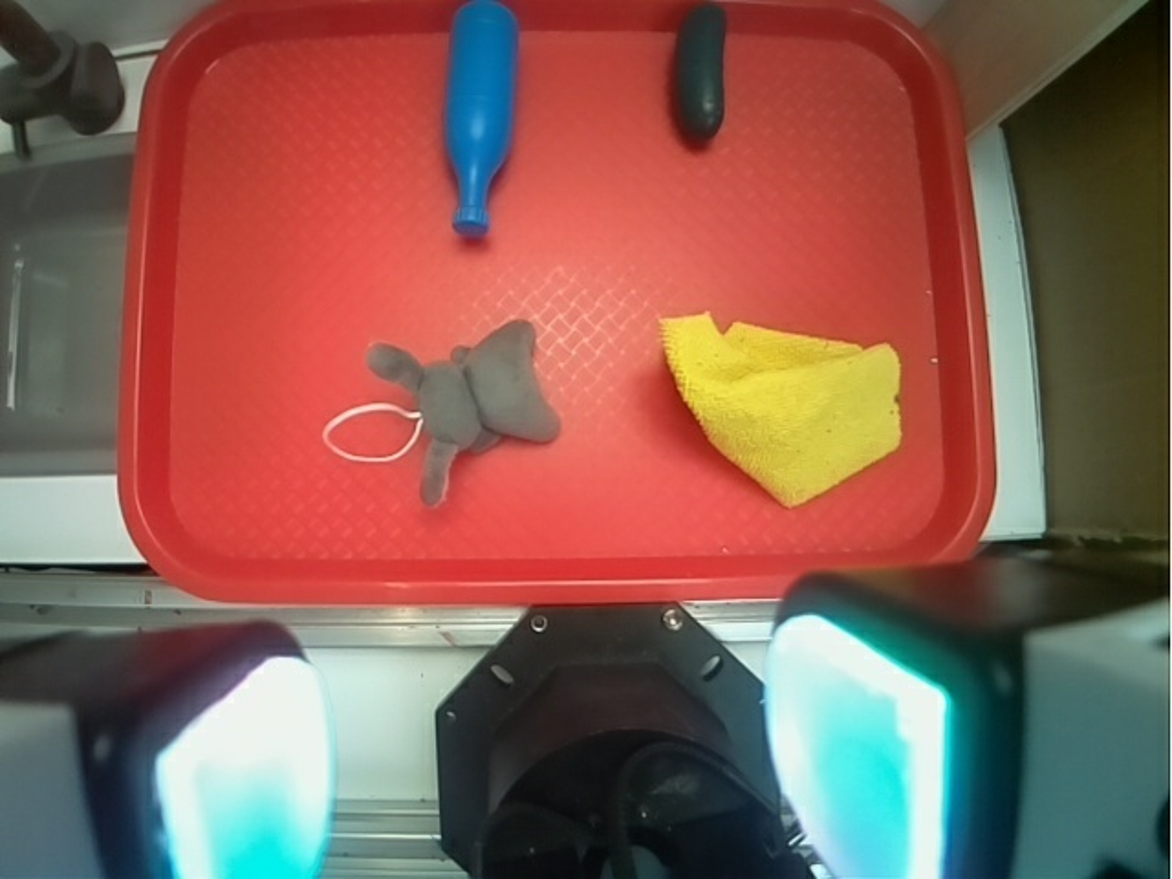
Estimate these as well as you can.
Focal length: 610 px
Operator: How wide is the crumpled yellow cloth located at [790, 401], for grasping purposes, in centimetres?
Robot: Around 7 centimetres, I'd say.
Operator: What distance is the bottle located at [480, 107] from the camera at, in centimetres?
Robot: Roughly 27 centimetres.
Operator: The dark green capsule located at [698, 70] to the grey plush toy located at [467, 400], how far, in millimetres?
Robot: Roughly 188 millimetres.
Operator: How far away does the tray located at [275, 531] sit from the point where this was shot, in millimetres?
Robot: 281 millimetres or so.
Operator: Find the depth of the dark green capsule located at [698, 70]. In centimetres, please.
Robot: 27 centimetres.
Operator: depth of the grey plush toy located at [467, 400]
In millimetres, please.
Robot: Somewhere near 259 millimetres.
